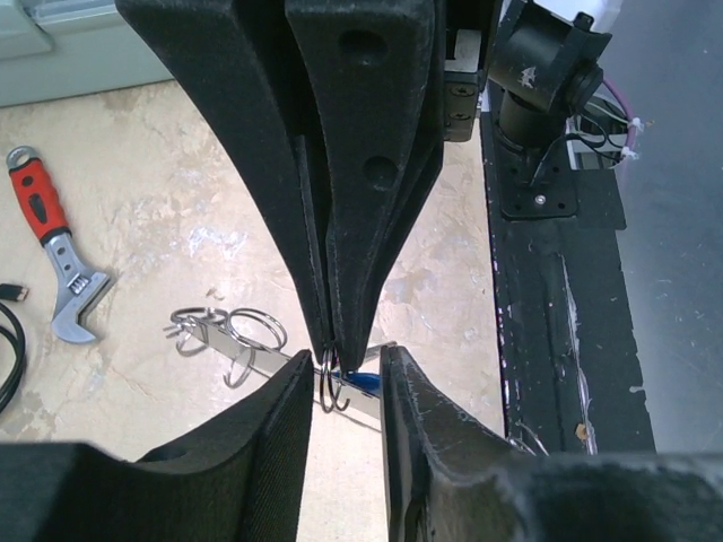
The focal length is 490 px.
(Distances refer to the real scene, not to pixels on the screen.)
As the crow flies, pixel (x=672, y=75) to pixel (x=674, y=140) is 8.6 cm.
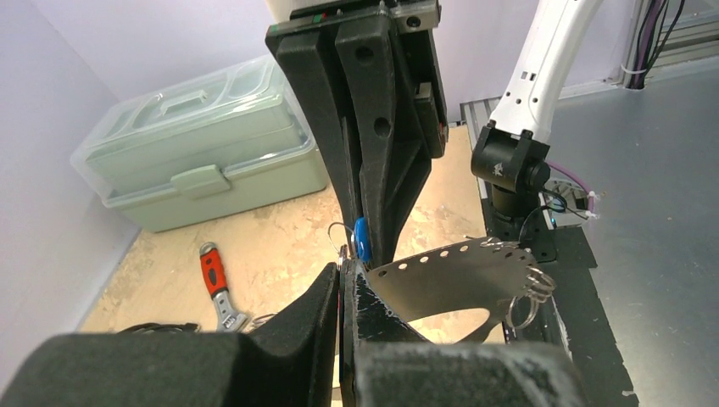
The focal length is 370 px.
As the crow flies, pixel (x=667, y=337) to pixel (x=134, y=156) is 78.6 cm.
